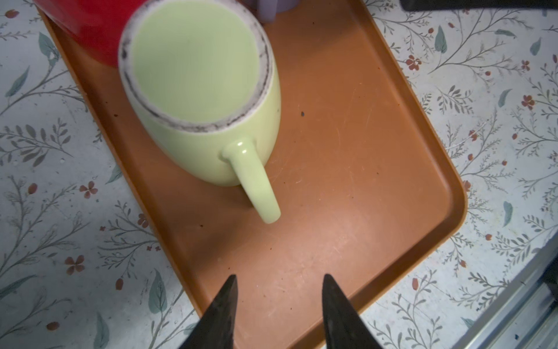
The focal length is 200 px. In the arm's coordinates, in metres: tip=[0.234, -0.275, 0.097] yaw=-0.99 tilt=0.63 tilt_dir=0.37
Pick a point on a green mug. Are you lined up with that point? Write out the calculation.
Green mug: pixel (193, 69)
Where the gripper would land if it went straight down: (264, 250)
Gap right in the picture ≈ -0.037 m
Gap up in the picture ≈ 0.086 m
Picture right, in the arm's axes = (cos(yaw), sin(yaw)) = (cos(-0.99), sin(-0.99)) = (0.549, -0.836)
Picture up, in the arm's axes = (-sin(yaw), cos(yaw)) = (0.836, 0.549)
Move = gap right × picture right + gap up × picture up = -0.037 × (0.549, -0.836) + 0.086 × (0.836, 0.549) = (0.052, 0.078) m
Target = tip + move = (0.234, -0.275) + (0.052, 0.078) = (0.286, -0.197) m
Distance to move = √(0.052² + 0.078²) = 0.094 m
Lined up (within 0.02 m)? 0.094 ≥ 0.02, so no
